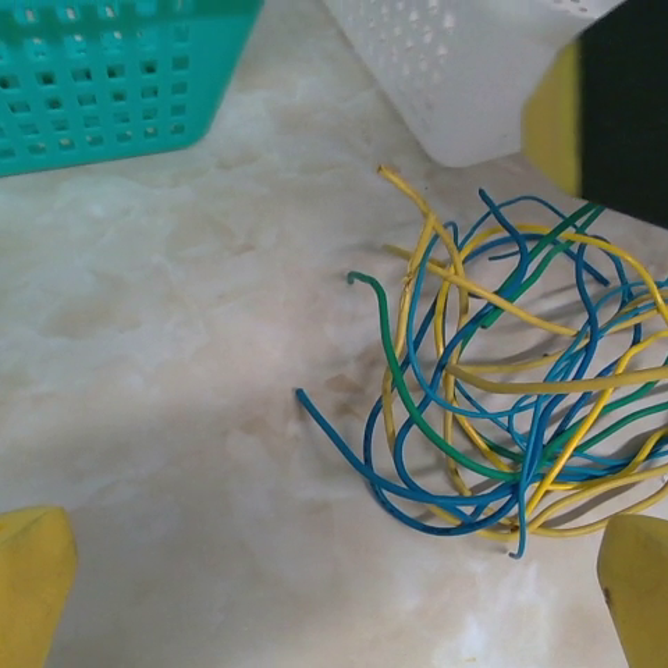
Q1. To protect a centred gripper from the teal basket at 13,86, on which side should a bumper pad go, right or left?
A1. Left.

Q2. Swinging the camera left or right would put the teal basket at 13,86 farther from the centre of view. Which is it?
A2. Right.

